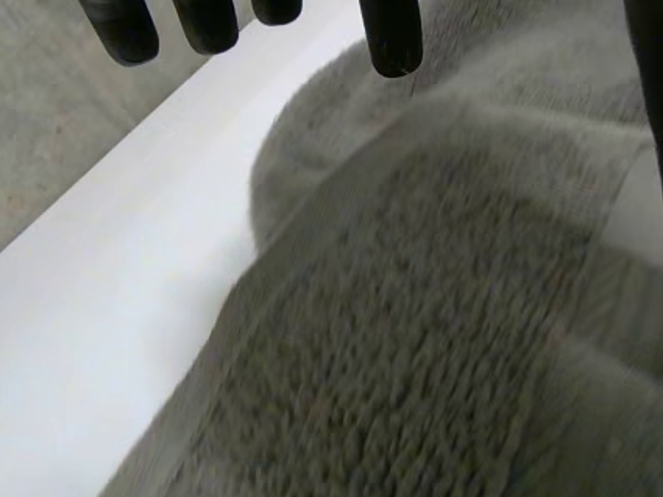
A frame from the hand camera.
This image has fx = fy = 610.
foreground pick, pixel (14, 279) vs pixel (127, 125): pixel (14, 279)
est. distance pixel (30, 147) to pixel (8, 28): 8.9 cm
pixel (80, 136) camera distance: 51.3 cm
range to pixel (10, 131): 48.1 cm
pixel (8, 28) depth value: 47.0 cm
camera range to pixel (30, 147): 49.2 cm
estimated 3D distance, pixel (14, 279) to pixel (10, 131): 12.2 cm
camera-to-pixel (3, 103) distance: 47.6 cm
